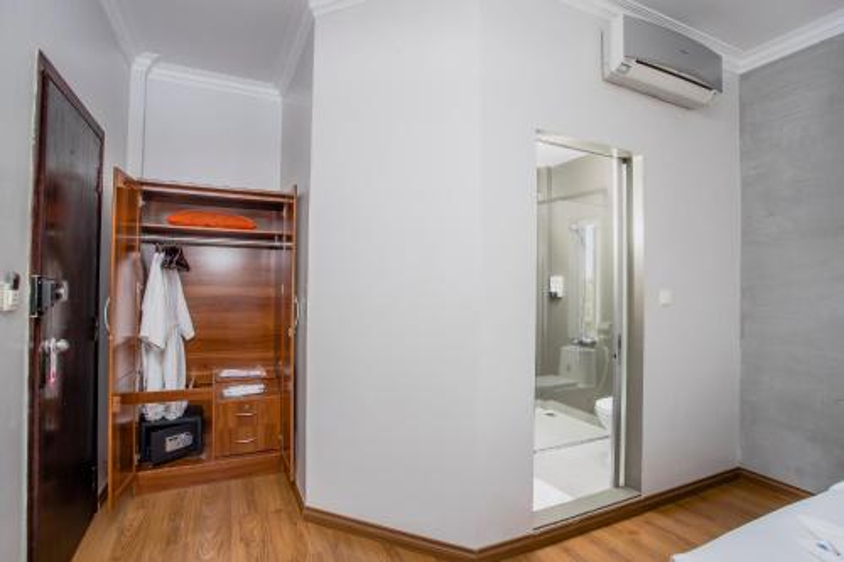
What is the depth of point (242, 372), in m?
2.854
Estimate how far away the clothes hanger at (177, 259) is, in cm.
274.6
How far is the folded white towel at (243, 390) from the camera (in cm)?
267.6
